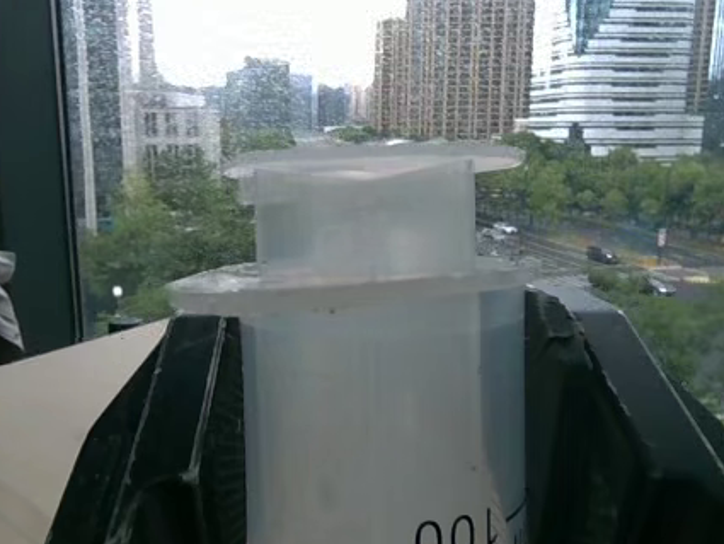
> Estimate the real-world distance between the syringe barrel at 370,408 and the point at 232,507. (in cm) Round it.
2cm.
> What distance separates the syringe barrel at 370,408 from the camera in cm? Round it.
8cm.
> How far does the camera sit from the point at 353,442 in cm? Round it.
8cm.
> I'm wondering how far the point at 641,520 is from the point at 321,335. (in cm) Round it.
4cm.
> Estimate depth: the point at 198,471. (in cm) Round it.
6cm.
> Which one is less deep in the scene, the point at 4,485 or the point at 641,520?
The point at 641,520.
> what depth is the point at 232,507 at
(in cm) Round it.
8cm.
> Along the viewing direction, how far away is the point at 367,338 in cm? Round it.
8cm.
